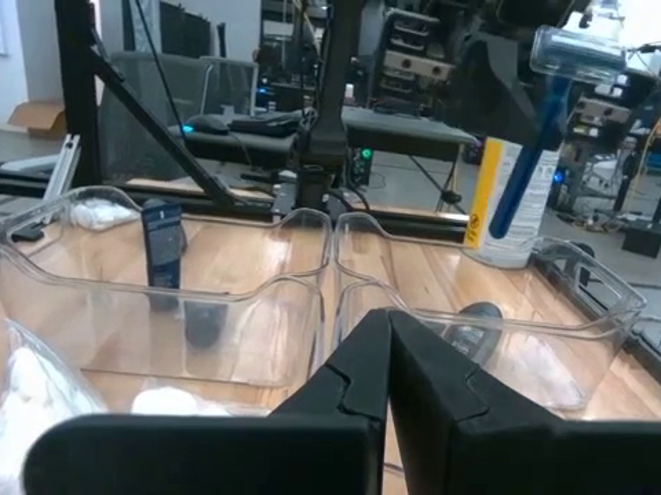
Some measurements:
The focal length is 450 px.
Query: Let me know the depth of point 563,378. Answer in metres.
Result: 0.362 metres
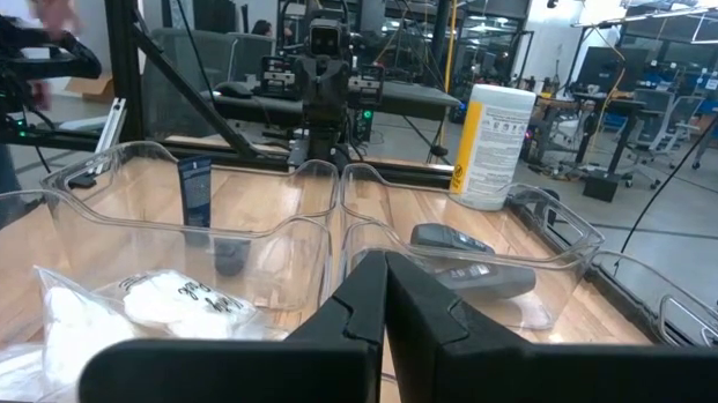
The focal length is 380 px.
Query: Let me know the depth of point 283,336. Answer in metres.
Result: 0.327 metres
